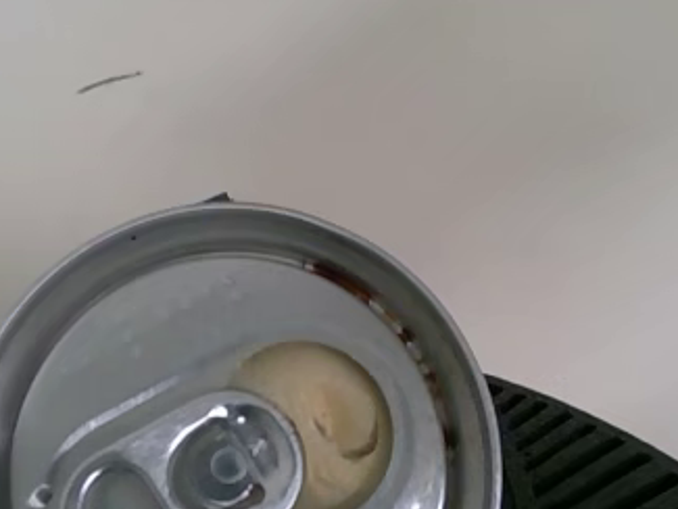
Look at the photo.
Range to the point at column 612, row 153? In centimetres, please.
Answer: 30.1 cm
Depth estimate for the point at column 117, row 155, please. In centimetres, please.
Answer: 28.5 cm
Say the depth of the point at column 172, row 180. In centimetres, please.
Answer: 28.4 cm
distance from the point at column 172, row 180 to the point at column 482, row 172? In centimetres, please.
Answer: 10.9 cm
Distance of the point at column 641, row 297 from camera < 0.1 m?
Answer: no
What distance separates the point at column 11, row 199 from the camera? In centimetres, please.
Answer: 27.7 cm
